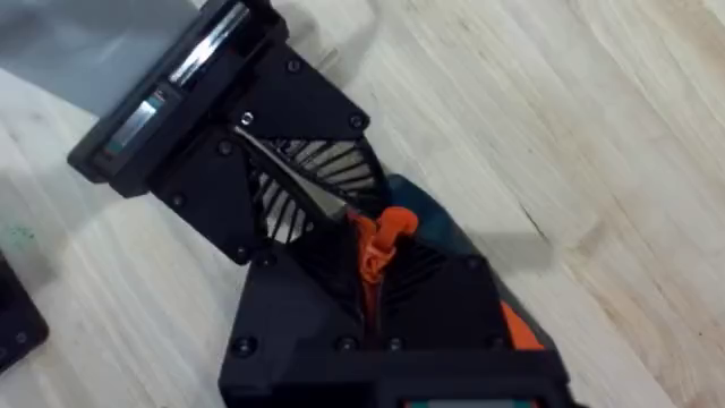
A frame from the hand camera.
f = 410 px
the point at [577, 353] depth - 33 cm
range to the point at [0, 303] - 33 cm
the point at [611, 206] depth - 34 cm
